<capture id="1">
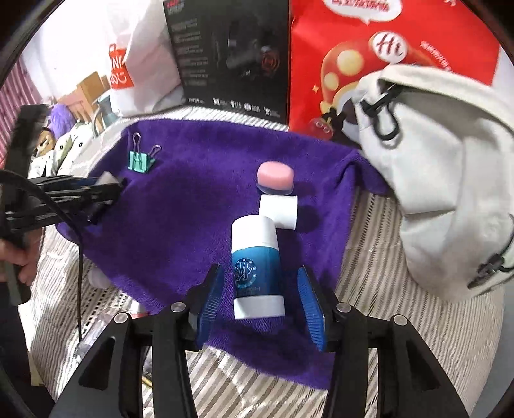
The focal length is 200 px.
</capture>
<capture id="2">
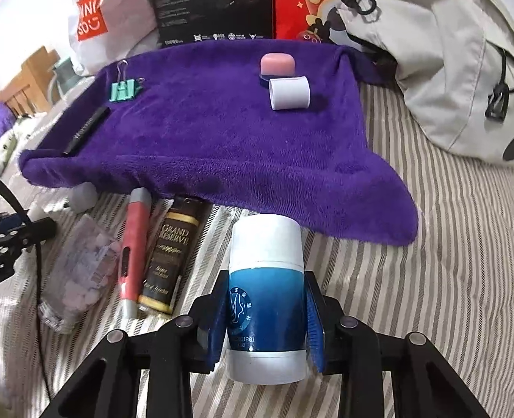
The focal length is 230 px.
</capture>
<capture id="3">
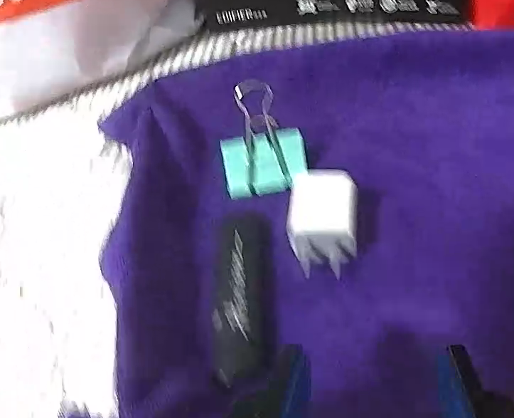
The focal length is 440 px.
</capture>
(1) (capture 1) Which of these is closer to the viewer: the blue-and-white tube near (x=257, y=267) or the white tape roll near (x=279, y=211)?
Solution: The blue-and-white tube
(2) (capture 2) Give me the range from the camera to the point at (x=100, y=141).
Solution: 20.3 centimeters
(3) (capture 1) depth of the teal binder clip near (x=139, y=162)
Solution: 22.7 centimeters
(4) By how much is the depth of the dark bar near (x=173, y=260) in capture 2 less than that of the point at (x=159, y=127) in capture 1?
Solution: 12.0 centimeters
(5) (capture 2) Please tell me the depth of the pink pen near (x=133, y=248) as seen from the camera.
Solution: 12.9 centimeters
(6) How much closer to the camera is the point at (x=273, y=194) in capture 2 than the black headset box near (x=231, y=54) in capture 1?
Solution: 7.4 centimeters
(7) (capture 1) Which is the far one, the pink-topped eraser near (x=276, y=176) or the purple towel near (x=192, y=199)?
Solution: The purple towel
